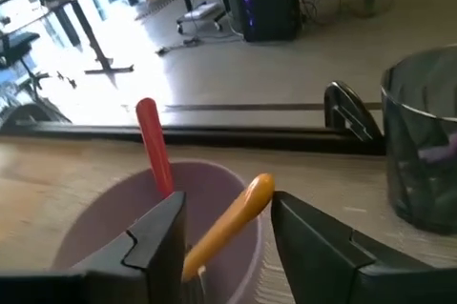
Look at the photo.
distance from camera to the red utensil located at (x=153, y=159)? -> 0.256 meters
Relative to where the hand is now, is the red utensil located at (x=153, y=159) left or right? -> Left
